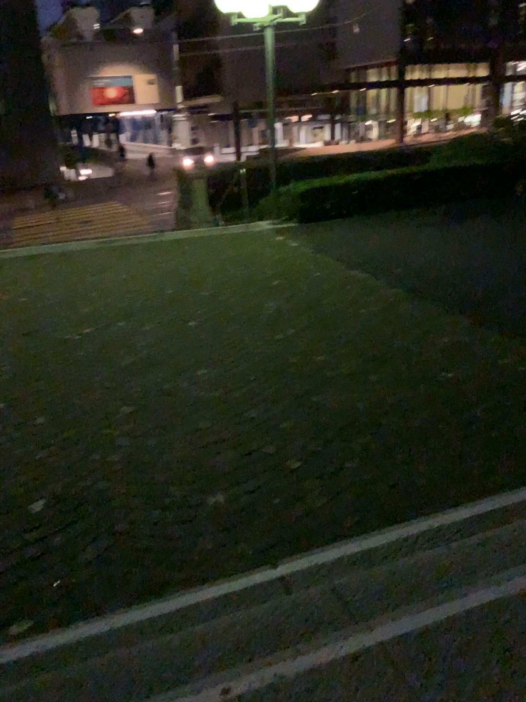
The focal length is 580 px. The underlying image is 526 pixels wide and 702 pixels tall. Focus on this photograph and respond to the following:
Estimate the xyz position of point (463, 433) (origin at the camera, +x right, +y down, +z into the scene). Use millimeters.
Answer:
(1155, 516, 3355)

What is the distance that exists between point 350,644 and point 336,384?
2590 millimetres

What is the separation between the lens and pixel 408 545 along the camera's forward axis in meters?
2.31

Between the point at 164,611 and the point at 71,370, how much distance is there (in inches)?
119

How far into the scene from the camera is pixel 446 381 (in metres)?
4.03

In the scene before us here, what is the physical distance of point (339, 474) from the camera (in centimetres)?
307

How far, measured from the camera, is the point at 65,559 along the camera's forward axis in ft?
8.40

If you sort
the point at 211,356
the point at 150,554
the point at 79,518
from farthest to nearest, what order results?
the point at 211,356 → the point at 79,518 → the point at 150,554

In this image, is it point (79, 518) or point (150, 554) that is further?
point (79, 518)

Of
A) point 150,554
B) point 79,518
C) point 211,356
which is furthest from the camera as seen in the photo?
point 211,356

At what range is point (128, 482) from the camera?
3100 mm

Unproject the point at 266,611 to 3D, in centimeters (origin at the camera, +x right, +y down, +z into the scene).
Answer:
(1, 85, 185)

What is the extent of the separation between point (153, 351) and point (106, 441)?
1.51m

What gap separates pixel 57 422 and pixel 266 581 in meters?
2.10

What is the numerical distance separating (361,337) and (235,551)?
109 inches

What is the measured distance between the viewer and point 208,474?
315 centimetres

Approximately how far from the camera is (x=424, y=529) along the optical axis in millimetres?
2291

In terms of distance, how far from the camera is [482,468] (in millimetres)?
3010

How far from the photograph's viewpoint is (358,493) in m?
2.89

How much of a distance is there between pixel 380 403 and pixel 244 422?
2.95 feet

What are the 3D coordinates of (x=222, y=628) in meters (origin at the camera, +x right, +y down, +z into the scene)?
(-0.13, 0.89, 1.83)
